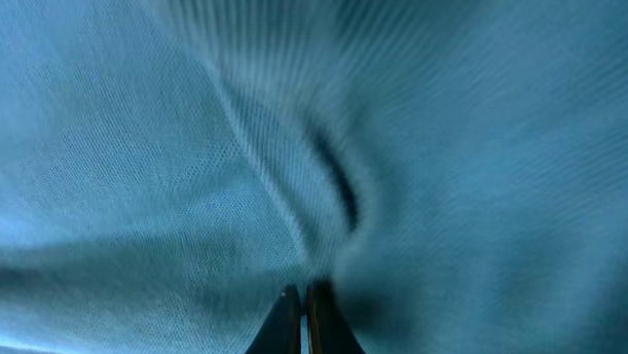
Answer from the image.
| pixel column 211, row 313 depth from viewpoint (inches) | 4.2 |
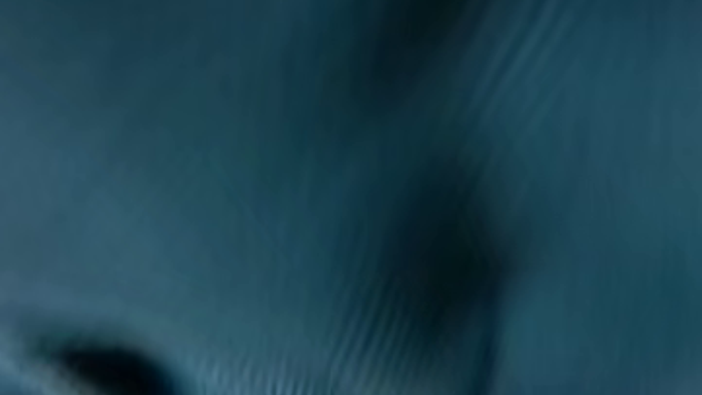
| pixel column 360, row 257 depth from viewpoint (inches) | 3.5 |
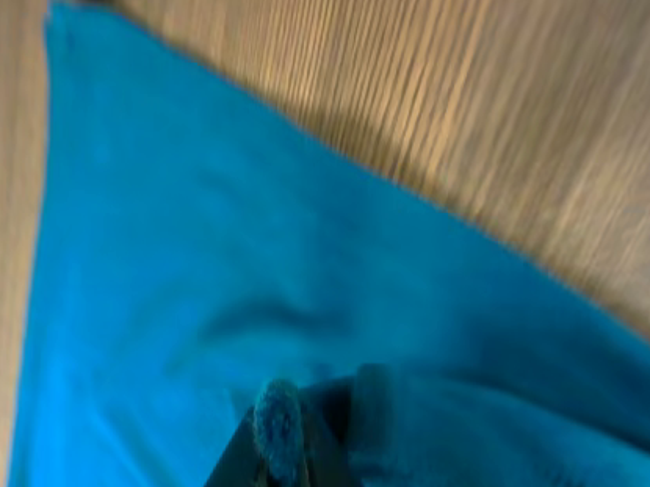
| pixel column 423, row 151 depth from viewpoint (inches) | 6.3 |
